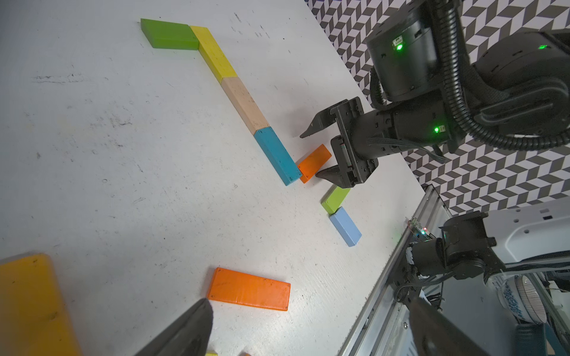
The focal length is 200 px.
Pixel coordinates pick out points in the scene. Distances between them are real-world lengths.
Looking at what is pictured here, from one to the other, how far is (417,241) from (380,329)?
0.217 meters

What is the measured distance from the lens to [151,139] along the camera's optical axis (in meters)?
0.227

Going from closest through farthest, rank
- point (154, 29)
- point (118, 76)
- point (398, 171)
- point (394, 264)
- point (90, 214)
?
point (90, 214), point (118, 76), point (154, 29), point (394, 264), point (398, 171)

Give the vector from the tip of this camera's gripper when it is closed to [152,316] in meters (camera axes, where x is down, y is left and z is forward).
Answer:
(0.054, 0.131, 0.080)

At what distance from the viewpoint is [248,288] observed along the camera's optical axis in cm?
21.7

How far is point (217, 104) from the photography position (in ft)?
0.971

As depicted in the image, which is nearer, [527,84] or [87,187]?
[527,84]

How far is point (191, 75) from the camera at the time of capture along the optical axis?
28.9 cm

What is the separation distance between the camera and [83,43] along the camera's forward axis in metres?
0.224

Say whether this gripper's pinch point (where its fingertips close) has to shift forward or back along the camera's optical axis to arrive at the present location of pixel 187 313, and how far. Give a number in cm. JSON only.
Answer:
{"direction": "back", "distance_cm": 1.7}

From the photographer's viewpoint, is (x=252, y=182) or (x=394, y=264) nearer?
(x=252, y=182)

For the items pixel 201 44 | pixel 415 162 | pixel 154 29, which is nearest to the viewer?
pixel 154 29

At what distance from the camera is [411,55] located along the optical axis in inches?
6.84

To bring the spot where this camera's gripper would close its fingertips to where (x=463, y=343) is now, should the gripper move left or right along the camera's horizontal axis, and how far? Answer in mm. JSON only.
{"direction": "right", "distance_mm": 53}

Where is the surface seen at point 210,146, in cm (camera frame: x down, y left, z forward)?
(-5.4, 12.0, 26.5)

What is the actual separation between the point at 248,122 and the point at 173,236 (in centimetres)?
18.2

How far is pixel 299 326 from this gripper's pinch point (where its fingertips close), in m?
0.185

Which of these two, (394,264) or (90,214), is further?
(394,264)

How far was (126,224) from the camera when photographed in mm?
188

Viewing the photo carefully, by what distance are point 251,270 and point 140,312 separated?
0.104 metres

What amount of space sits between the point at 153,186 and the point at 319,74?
45.4cm

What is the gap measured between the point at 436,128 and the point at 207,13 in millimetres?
417

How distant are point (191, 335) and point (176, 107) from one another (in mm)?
266

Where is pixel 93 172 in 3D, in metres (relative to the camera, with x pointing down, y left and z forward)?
(-0.015, 0.196, 0.188)

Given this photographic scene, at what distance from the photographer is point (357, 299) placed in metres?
0.310

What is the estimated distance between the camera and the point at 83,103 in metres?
0.203

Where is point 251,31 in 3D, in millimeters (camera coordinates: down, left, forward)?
(-308, 102, 414)
